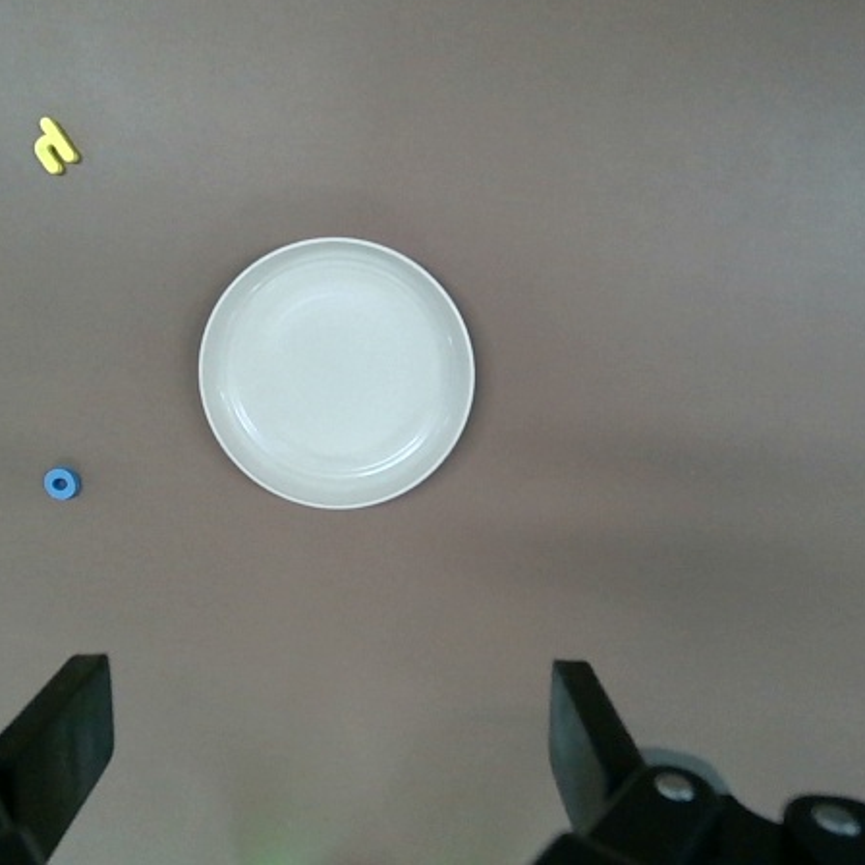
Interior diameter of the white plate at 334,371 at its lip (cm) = 18.6
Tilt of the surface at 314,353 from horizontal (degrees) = 1
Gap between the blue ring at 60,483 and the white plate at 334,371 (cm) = 12.0
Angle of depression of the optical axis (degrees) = 75
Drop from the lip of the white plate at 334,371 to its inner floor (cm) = 1.7
